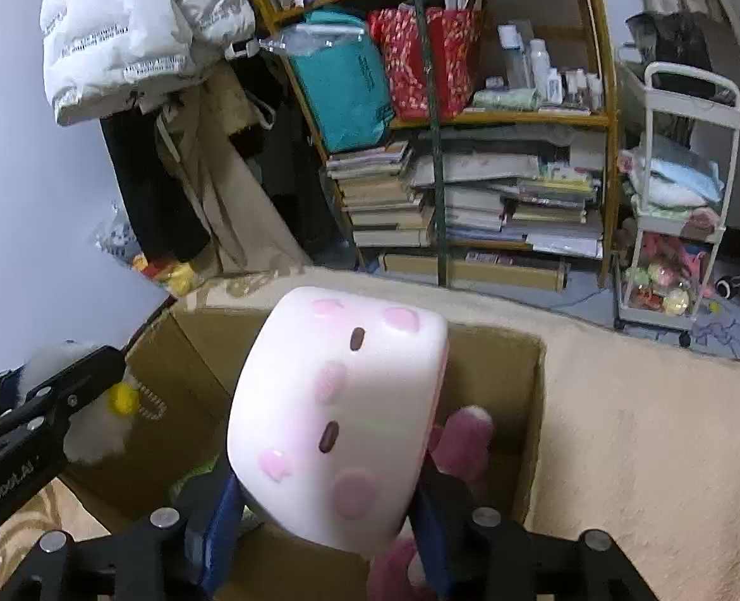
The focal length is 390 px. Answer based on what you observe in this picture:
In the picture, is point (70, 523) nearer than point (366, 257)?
Yes

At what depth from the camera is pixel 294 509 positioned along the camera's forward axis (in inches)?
3.26

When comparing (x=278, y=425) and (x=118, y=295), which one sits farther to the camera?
(x=118, y=295)

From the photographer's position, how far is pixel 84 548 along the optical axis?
2.13 inches

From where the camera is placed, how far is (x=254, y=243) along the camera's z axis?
3.442 ft

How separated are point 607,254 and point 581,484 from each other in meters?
0.78

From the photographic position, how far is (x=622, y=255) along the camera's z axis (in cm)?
80.6

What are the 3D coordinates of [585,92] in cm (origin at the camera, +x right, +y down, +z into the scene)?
(46.9, -45.2, 65.4)

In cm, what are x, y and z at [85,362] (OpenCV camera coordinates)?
(-12.3, 2.4, 13.5)

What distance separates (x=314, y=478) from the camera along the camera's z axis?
0.08m

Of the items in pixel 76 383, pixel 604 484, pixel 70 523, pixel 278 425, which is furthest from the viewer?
pixel 70 523

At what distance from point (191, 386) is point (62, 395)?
159mm

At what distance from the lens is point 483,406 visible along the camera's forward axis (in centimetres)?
19.9

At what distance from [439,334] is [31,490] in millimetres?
133

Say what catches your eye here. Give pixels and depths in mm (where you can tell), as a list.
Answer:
- blanket (639, 441): 209 mm
- pink-and-white swirl roll cushion (337, 410): 86 mm
- pink plush (457, 435): 186 mm
- box (526, 428)

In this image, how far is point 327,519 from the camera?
8.2cm

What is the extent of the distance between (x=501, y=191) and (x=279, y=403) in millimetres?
878

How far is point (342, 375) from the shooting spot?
90mm
